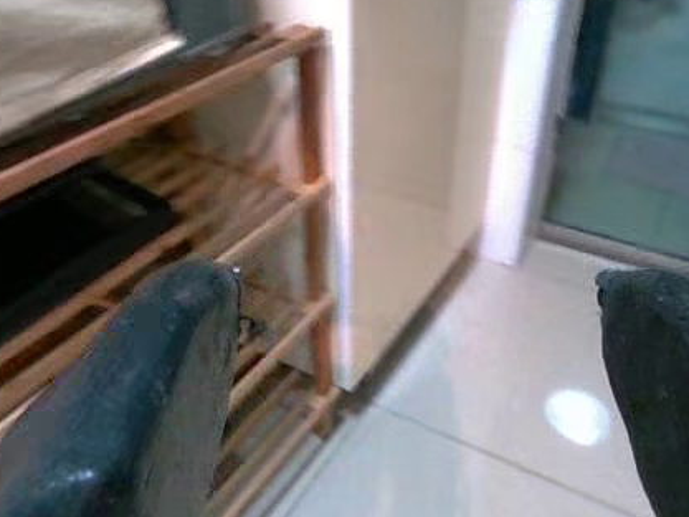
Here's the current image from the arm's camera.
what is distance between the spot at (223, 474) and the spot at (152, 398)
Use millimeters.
881

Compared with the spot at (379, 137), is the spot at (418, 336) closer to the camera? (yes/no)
no

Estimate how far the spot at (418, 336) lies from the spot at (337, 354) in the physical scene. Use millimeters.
250

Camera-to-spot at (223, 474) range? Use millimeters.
893

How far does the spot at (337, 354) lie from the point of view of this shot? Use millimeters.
938

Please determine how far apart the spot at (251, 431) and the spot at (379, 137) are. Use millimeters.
433

